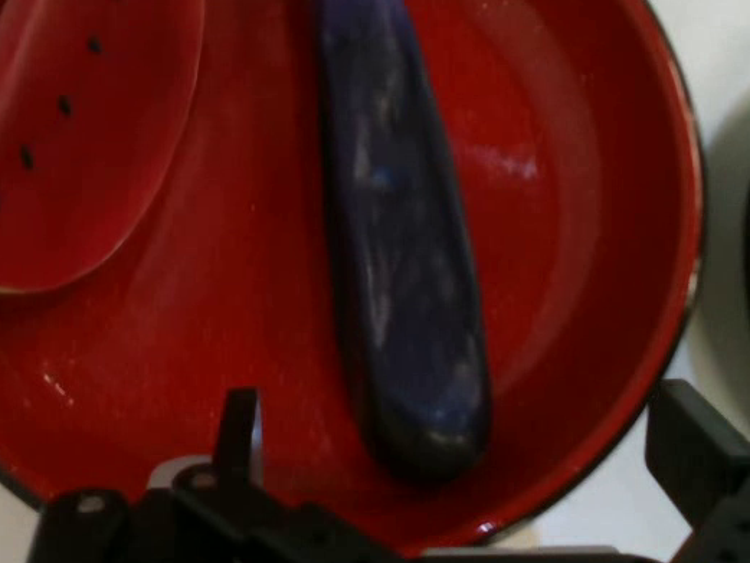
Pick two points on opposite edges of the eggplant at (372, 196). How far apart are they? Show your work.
Physical span ≈ 3.8 cm
Edge pixels: (325, 202), (459, 187)
Span in pixels = √((459 − 325)² + (202 − 187)²) = 135 px
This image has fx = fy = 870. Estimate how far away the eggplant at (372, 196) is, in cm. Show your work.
Distance from the camera = focal length × physical span / span in pixels = 870 × 3.8 / 135 = 24.5 cm
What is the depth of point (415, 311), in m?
0.23
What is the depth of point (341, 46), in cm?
25.2
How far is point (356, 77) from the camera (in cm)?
24.9
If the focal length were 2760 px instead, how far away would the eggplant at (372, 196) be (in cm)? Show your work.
Distance from the camera = focal length × physical span / span in pixels = 2760 × 3.8 / 135 = 77.7 cm
